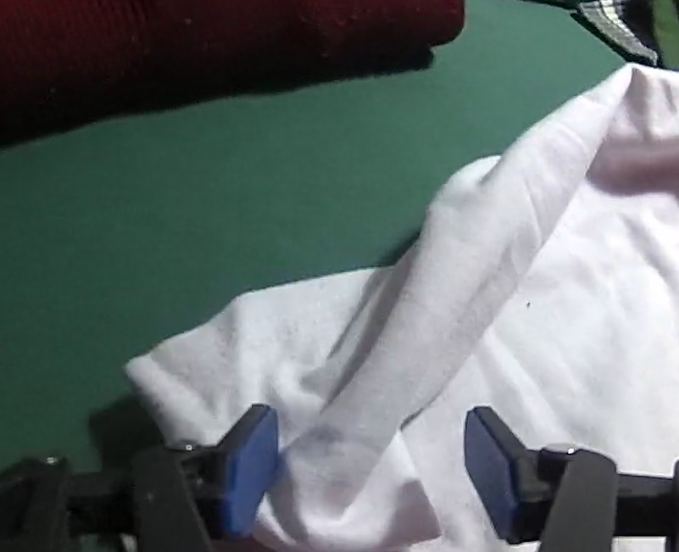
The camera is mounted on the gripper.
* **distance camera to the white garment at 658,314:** 231 millimetres
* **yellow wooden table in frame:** Nope
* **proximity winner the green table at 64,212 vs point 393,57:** The green table at 64,212
